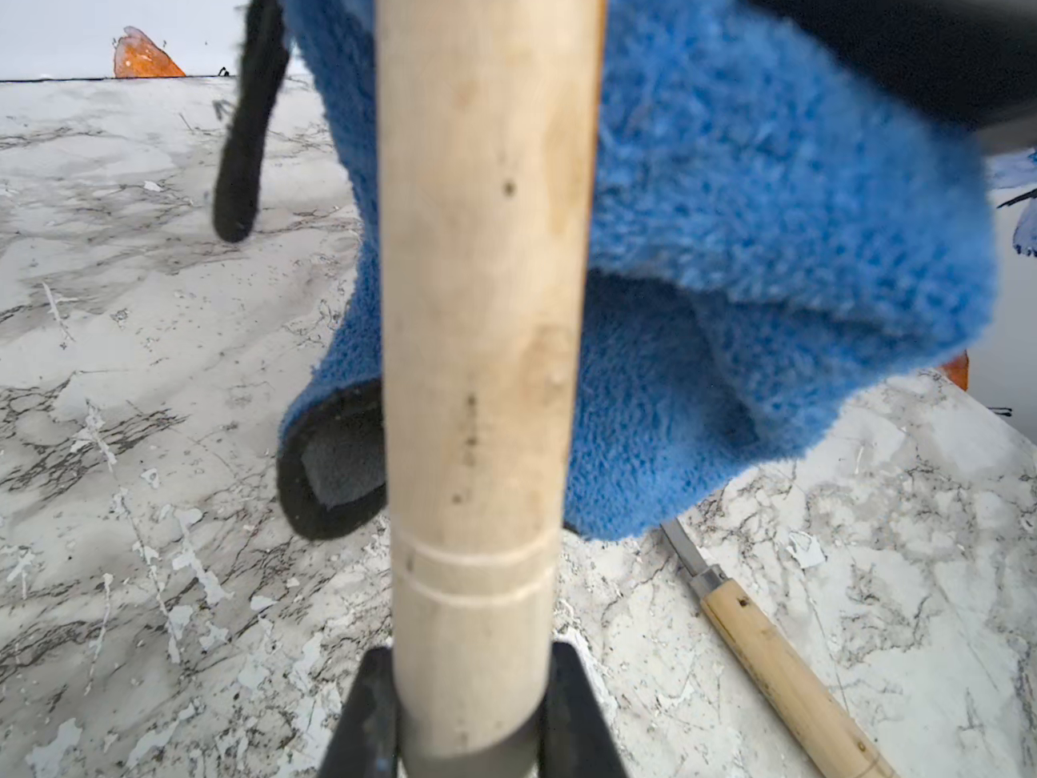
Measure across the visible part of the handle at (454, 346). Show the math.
Actual size ≈ 2.1 cm
Edge pixels: (382, 346), (579, 346)
Size in pixels = 579 - 382 = 197 px
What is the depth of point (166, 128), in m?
0.413
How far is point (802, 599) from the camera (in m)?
0.282
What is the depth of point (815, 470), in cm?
34.7
